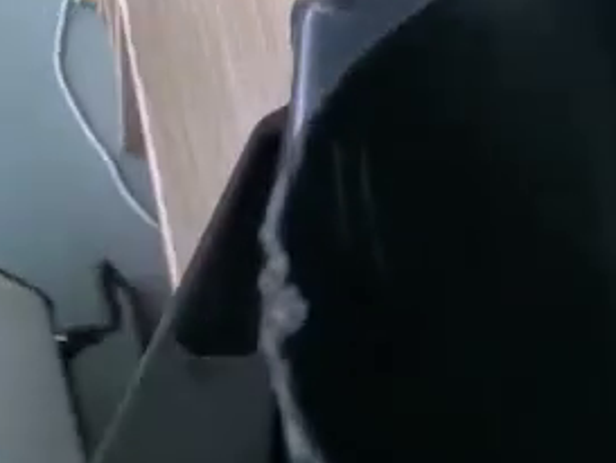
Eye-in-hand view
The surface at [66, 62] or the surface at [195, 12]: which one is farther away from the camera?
surface at [66, 62]
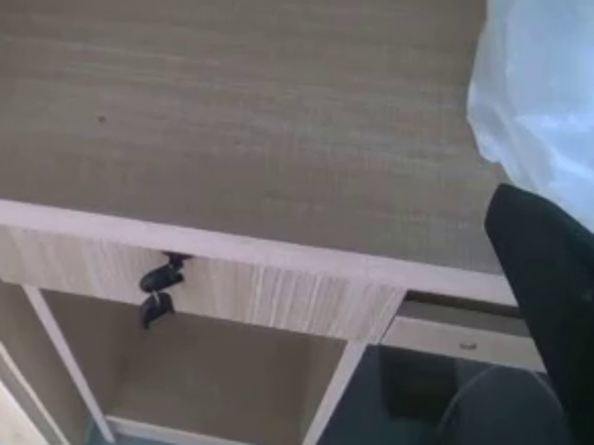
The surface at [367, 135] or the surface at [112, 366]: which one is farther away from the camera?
surface at [112, 366]
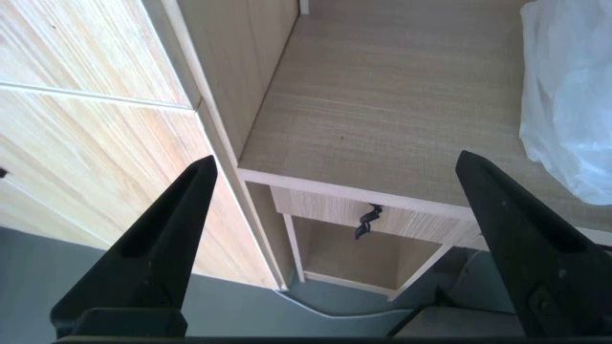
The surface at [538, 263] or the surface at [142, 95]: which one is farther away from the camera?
surface at [142, 95]
